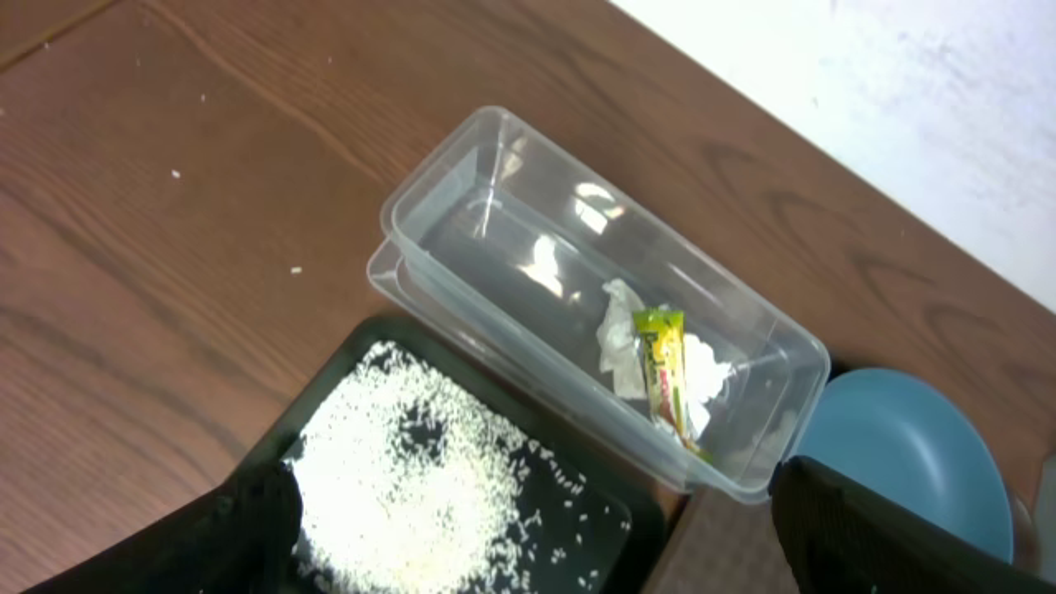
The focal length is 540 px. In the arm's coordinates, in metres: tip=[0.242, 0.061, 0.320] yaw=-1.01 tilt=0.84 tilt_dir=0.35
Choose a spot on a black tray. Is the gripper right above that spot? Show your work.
Black tray: at (621, 551)
Going straight down, the gripper lands at: (425, 496)
Gap right in the image ≈ 0.151 m
Gap up in the image ≈ -0.038 m
Image right, in the arm's axes = (cos(yaw), sin(yaw)) = (cos(-1.01), sin(-1.01)) = (0.532, -0.847)
Image up, in the arm's axes = (-sin(yaw), cos(yaw)) = (0.847, 0.532)
Move = gap right * image right + gap up * image up = 0.151 * (0.532, -0.847) + (-0.038) * (0.847, 0.532) = (0.048, -0.148) m
Target = tip + move = (0.242, 0.061) + (0.048, -0.148) = (0.290, -0.087) m
Length of the move = sqrt(0.048^2 + (-0.148)^2) = 0.156 m
Lined up (within 0.02 m)? 0.156 >= 0.02, so no
